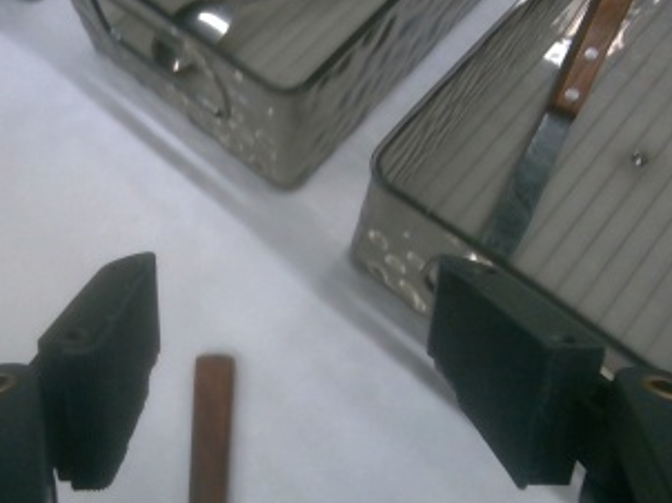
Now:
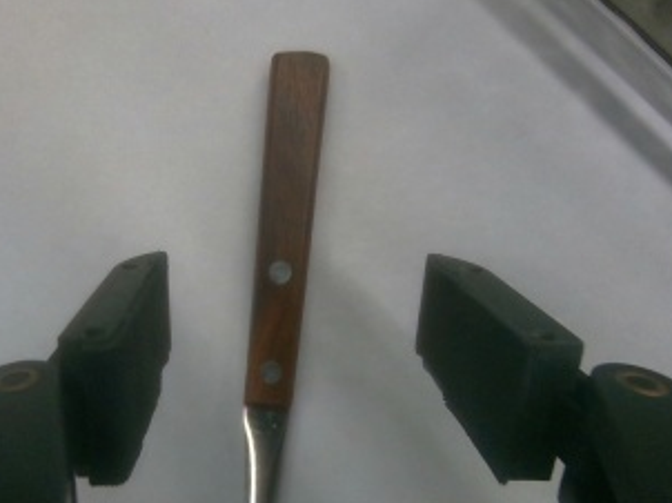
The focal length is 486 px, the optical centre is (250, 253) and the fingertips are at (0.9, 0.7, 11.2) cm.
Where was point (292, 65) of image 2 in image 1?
[207, 368]
